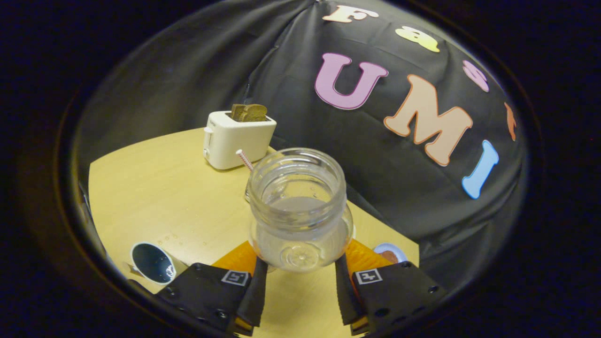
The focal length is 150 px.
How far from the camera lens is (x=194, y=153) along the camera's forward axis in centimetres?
42.6

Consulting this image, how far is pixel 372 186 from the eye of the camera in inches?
24.91

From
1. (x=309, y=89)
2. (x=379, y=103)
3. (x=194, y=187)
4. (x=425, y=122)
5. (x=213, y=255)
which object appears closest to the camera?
(x=213, y=255)

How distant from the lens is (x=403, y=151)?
0.512 meters

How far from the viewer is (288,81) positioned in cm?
68.5

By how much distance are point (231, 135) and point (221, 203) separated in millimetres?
201

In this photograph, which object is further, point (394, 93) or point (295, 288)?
point (394, 93)

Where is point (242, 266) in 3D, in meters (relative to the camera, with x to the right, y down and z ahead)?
(-0.042, 0.072, 0.082)

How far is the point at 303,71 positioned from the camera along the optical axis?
61.6 cm

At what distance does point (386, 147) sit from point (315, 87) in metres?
0.450

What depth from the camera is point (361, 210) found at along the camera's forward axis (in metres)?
0.508

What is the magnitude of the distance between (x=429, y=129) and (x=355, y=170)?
0.389m

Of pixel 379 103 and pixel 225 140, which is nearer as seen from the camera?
pixel 225 140

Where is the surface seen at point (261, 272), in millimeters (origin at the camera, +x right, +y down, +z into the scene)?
(-28, 75, 80)

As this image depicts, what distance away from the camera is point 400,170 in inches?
21.25

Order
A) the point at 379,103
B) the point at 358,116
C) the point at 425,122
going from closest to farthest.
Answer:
the point at 425,122 < the point at 379,103 < the point at 358,116

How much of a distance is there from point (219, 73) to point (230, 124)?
24.37 inches

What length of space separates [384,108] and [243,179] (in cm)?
59.2

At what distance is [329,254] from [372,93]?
0.655 m

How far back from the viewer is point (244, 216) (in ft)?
1.097

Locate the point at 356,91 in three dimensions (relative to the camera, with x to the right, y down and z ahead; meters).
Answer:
(0.220, -0.403, 0.531)

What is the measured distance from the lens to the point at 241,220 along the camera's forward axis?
1.056 ft

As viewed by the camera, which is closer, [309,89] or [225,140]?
[225,140]
